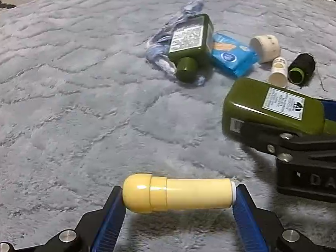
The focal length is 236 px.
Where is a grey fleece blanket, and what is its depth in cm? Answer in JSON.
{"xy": [26, 98], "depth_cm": 20.6}
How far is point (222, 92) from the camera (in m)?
0.23
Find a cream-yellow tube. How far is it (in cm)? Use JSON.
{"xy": [175, 192], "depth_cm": 11.1}
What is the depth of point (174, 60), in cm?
22.9
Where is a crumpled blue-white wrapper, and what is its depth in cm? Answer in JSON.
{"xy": [156, 53], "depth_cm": 24.4}
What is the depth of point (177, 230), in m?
0.13
